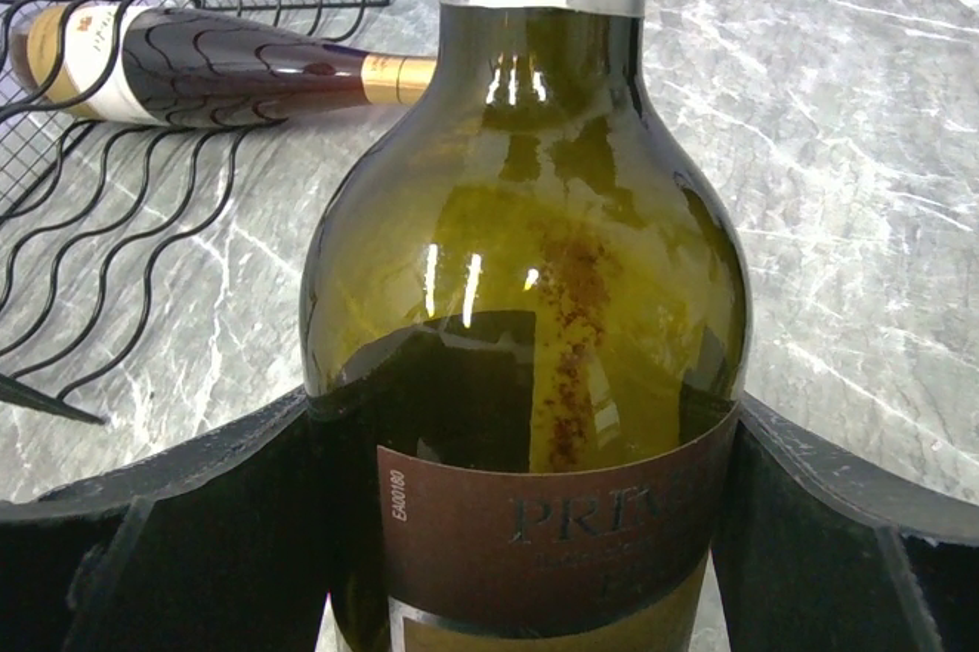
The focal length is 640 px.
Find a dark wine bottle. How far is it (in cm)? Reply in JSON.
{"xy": [207, 68], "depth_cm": 39.1}
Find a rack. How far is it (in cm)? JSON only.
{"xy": [30, 231], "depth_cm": 42.3}
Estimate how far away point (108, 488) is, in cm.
7.7
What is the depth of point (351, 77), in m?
0.375
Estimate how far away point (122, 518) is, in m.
0.064
